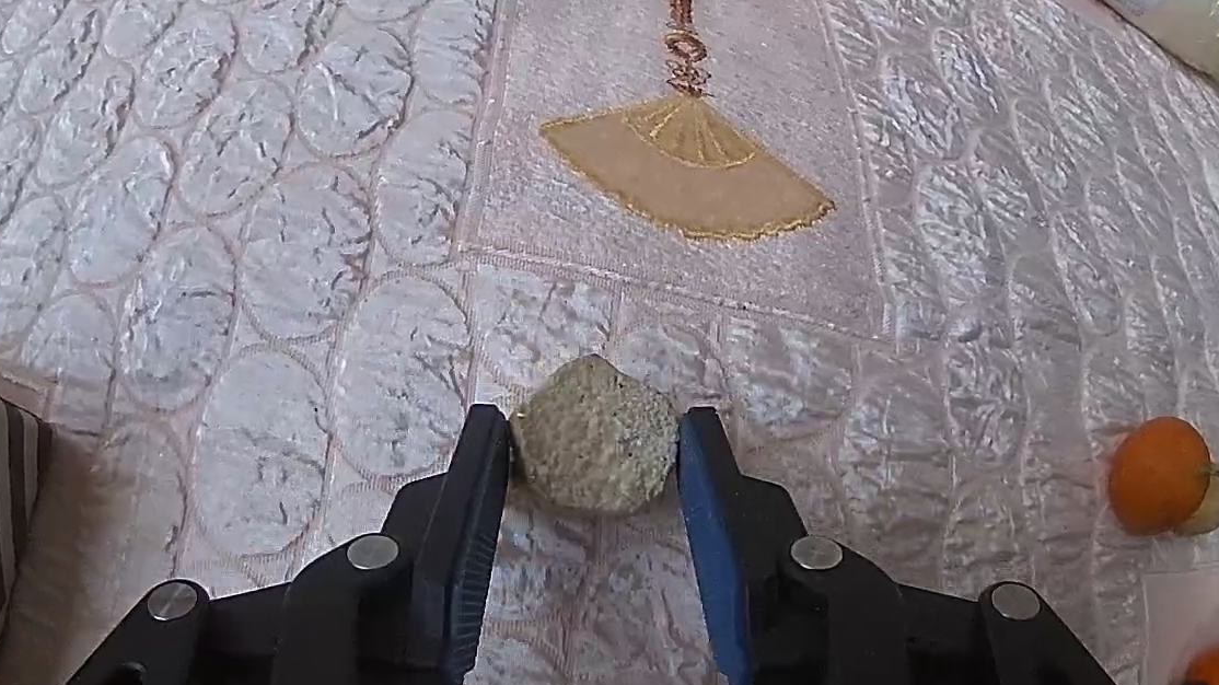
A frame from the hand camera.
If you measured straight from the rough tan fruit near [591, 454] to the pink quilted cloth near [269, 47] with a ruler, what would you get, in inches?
5.5 in
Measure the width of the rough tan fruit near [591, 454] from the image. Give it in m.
0.029 m
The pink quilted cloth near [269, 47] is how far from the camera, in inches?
6.6 in
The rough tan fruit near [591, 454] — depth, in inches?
4.5 in
